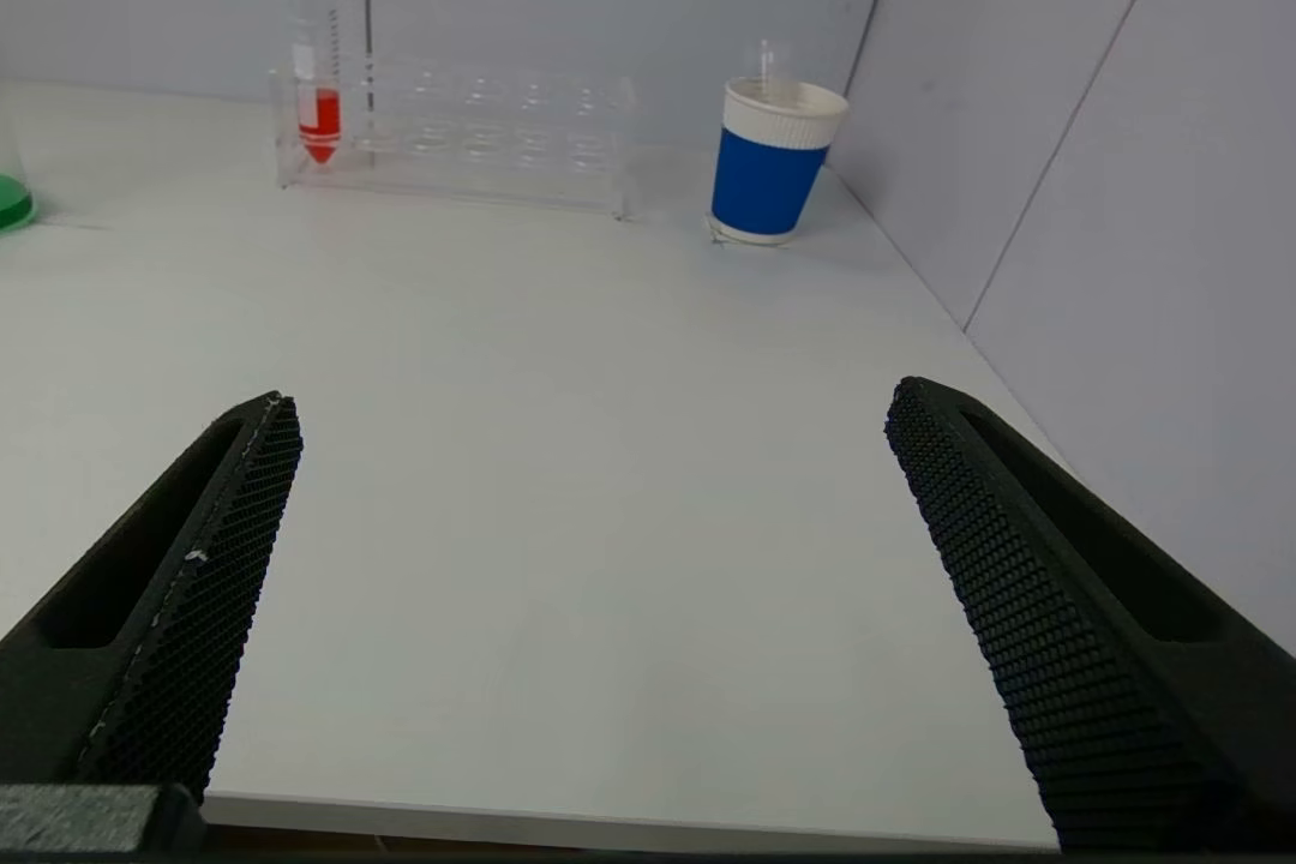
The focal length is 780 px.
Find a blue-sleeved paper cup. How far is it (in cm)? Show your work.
Location: (775, 139)
Edges: (719, 155), (819, 168)
Apparent size = √((819 − 719)² + (168 − 155)²) = 101 px
Physical size ≈ 6.3 cm
Distance = focal length × physical size / apparent size = 780 × 6.3 / 101 = 48.7 cm
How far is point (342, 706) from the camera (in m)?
0.235
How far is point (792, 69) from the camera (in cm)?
63.8
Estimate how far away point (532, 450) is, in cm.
33.9
